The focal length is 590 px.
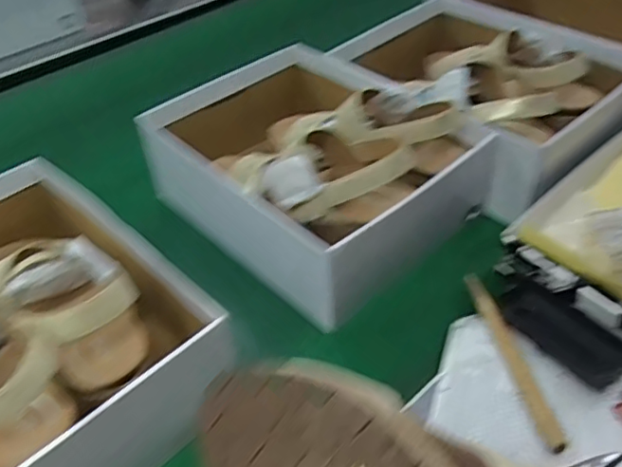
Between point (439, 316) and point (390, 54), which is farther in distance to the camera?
point (390, 54)

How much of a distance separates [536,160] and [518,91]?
13.4cm

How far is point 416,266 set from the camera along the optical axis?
0.631 meters

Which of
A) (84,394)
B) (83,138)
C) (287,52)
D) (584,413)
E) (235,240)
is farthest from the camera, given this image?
(83,138)

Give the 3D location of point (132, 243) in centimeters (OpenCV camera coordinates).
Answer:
(-15.0, 0.8, 49.7)

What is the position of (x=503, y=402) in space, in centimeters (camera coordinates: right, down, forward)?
(15.4, 13.5, 47.4)

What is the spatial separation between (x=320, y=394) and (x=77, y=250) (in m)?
0.281

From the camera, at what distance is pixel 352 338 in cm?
58.6

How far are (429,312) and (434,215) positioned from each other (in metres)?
0.118

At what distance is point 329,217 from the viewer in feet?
1.809

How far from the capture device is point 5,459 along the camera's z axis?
1.278 feet

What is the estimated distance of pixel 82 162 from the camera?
79.1cm

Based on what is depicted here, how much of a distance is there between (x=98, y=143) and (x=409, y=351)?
0.512 meters

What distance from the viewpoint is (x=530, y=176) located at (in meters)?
0.588

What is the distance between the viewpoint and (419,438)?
11.04 inches

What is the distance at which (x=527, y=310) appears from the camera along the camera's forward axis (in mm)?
528

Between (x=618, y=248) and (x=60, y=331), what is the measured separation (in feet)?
1.526

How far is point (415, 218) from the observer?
639mm

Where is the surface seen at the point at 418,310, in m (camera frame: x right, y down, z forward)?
(0.104, 0.075, 0.575)

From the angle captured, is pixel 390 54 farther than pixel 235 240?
Yes

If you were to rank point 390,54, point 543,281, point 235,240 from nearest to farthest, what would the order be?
point 543,281 < point 235,240 < point 390,54

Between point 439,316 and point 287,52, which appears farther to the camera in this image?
point 287,52

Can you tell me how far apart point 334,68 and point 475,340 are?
1.244ft
